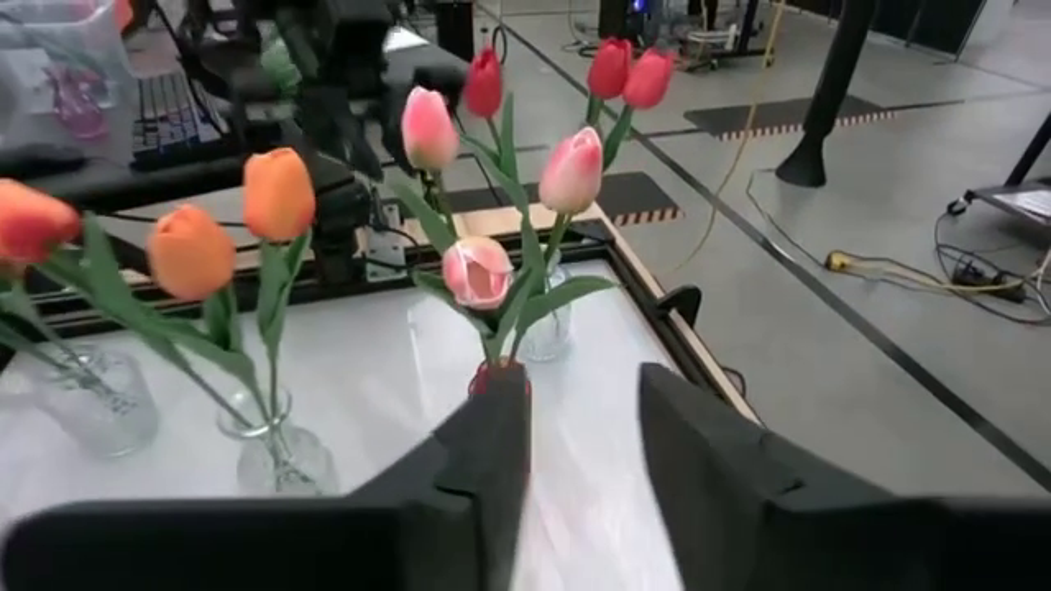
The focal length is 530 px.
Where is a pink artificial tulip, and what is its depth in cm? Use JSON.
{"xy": [429, 137], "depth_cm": 28.3}
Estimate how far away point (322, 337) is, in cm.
64.6
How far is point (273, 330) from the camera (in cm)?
31.9
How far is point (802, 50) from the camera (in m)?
4.955
